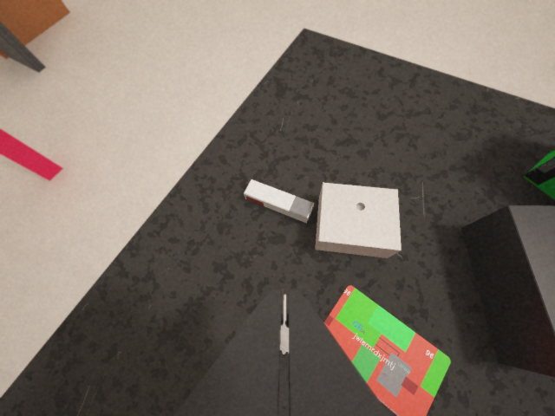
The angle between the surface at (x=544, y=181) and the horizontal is 90°.
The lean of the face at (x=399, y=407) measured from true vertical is 90°.
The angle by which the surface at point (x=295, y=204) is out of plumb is 90°.
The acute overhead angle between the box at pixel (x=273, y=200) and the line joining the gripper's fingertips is 23°.
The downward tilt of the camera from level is 67°.
